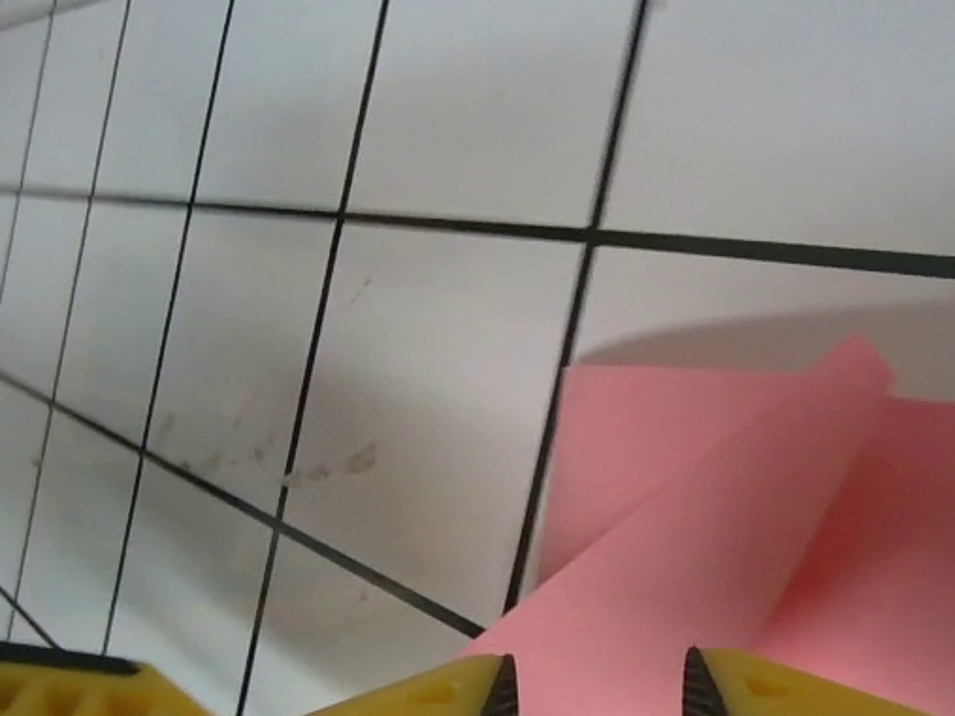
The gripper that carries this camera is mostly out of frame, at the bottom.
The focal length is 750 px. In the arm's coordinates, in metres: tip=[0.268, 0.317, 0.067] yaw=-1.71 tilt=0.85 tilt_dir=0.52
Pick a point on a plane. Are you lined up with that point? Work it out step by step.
Plane: pixel (737, 522)
Going straight down, the gripper lands at: (777, 637)
Error right in the picture ≈ -0.006 m
Error up in the picture ≈ 0.021 m
Picture right, in the arm's axes = (cos(yaw), sin(yaw)) = (cos(-1.71), sin(-1.71)) = (-0.139, -0.990)
Picture up, in the arm's axes = (-sin(yaw), cos(yaw)) = (0.990, -0.139)
Move = error right × picture right + error up × picture up = -0.006 × (-0.139, -0.990) + 0.021 × (0.990, -0.139) = (0.022, 0.003) m
Target = tip + move = (0.268, 0.317) + (0.022, 0.003) = (0.290, 0.320) m
Length of the move = √(0.022² + 0.003²) = 0.022 m
Lined up (within 0.02 m)? 0.022 ≥ 0.02, so no
